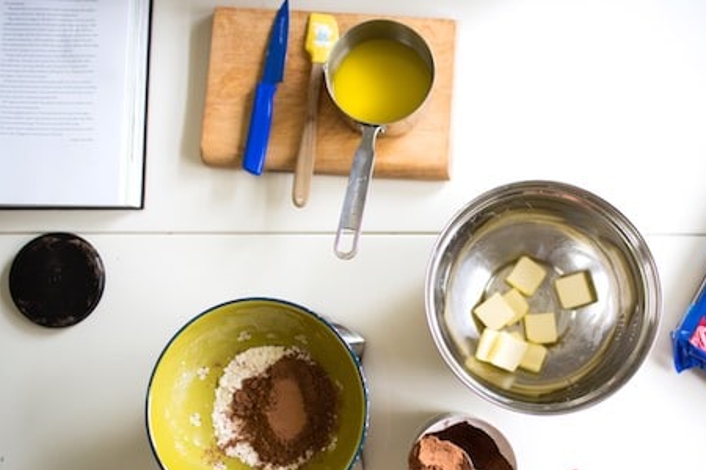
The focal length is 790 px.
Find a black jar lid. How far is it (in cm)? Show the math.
Pixel: (57, 279)
Opposite edges: (19, 310), (94, 249)
Apparent size = √((94 - 19)² + (310 - 249)²) = 97 px
True size ≈ 10.2 cm
Depth = focal length × true size / apparent size = 790 × 10.2 / 97 = 83.1 cm
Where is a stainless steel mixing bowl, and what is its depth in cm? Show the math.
Pixel: (557, 249)
Opposite edges: (451, 221), (639, 362)
Apparent size = √((639 - 451)² + (362 - 221)²) = 235 px
True size ≈ 24.2 cm
Depth = focal length × true size / apparent size = 790 × 24.2 / 235 = 81.4 cm
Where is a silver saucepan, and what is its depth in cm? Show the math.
Pixel: (375, 102)
Opposite edges: (344, 259), (391, 21)
Apparent size = √((391 - 344)² + (259 - 21)²) = 243 px
True size ≈ 25.0 cm
Depth = focal length × true size / apparent size = 790 × 25.0 / 243 = 81.3 cm
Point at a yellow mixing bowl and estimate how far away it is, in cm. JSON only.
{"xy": [196, 401], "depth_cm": 77.2}
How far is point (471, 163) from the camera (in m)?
0.836
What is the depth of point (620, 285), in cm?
81.1
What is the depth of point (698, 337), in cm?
79.9
